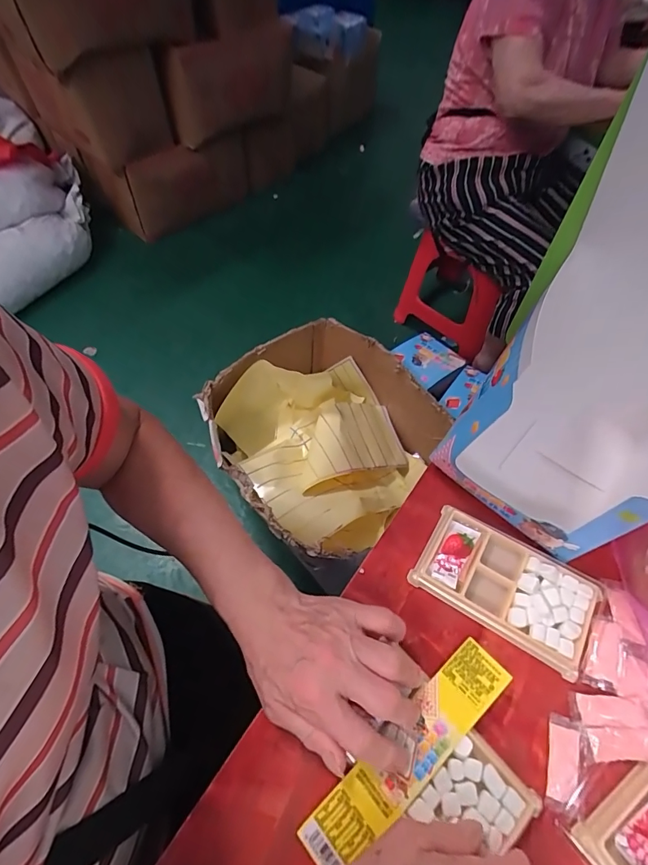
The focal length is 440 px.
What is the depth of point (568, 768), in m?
0.30
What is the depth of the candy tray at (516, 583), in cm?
36.2
